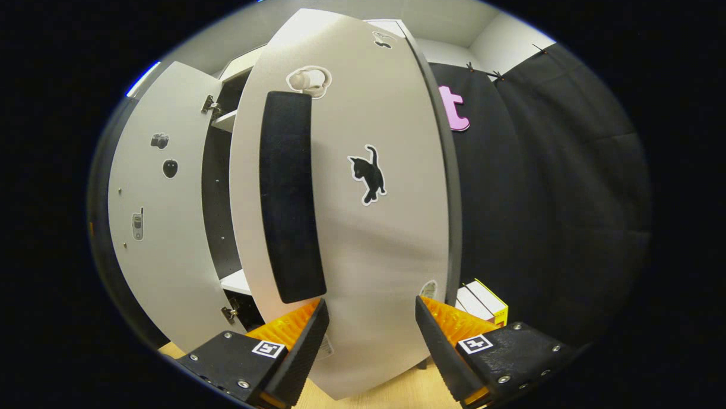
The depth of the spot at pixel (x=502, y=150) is 68.3 cm.
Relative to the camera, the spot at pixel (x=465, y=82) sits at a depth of 70.4 cm.
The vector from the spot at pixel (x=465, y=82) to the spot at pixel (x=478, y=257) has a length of 103.4 cm.
